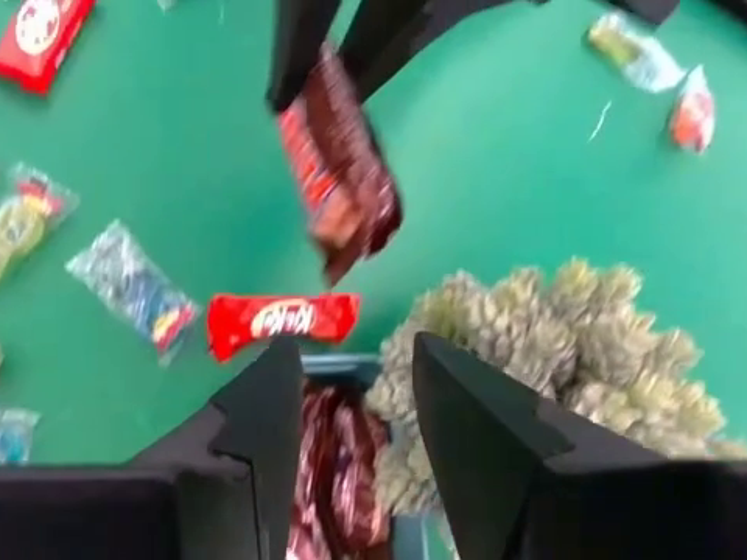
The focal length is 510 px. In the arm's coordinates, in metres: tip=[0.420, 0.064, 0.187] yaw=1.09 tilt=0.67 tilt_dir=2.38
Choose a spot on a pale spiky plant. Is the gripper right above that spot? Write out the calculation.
Pale spiky plant: pixel (564, 333)
Where the gripper would land: (254, 398)
Error right in the image ≈ 0.104 m
Error up in the image ≈ 0.021 m
Image right, in the arm's axes = (cos(yaw), sin(yaw)) = (cos(1.09), sin(1.09)) = (0.462, 0.887)
Image up, in the arm's axes = (-sin(yaw), cos(yaw)) = (-0.887, 0.462)
Move = error right × image right + error up × image up = 0.104 × (0.462, 0.887) + 0.021 × (-0.887, 0.462) = (0.029, 0.102) m
Target = tip + move = (0.420, 0.064) + (0.029, 0.102) = (0.449, 0.166) m
Length of the move = √(0.029² + 0.102²) = 0.106 m
Lined up (within 0.02 m)? 0.106 ≥ 0.02, so no
